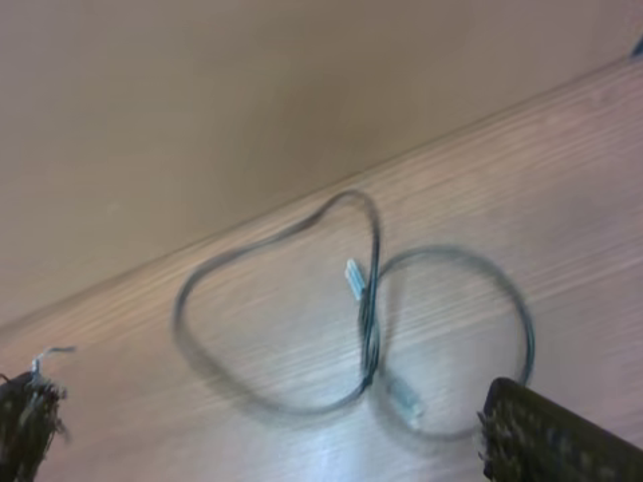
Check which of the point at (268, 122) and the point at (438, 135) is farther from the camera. the point at (438, 135)
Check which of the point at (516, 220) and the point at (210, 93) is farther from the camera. the point at (516, 220)
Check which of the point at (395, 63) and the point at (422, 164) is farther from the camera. the point at (422, 164)
